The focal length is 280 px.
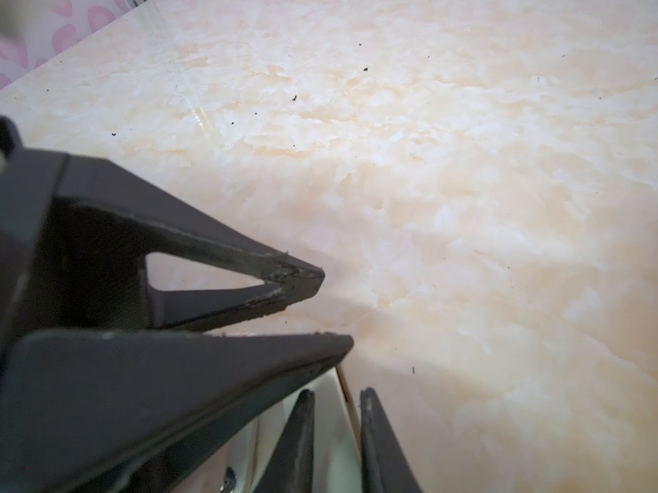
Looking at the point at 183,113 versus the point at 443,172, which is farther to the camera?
the point at 183,113

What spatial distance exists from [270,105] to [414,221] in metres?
0.191

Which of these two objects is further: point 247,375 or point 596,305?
point 596,305

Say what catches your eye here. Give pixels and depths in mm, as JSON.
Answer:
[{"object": "stapler", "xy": [335, 432], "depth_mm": 125}]

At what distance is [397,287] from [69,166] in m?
0.141

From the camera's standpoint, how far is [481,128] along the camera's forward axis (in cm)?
22.0

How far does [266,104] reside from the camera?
28.2 centimetres

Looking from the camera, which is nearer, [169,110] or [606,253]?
[606,253]

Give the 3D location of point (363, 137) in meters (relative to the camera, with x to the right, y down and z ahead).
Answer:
(0.029, -0.085, 0.234)

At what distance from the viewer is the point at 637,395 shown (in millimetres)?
116

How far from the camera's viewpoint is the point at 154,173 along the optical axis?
0.806 feet

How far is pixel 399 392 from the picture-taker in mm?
130

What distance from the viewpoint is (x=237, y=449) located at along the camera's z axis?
124 mm

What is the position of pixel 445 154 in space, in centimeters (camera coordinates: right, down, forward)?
(8.9, -6.6, 21.0)

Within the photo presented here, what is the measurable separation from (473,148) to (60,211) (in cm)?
23.3

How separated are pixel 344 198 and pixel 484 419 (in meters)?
0.142

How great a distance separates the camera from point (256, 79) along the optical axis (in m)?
0.313

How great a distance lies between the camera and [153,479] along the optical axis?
0.075 meters
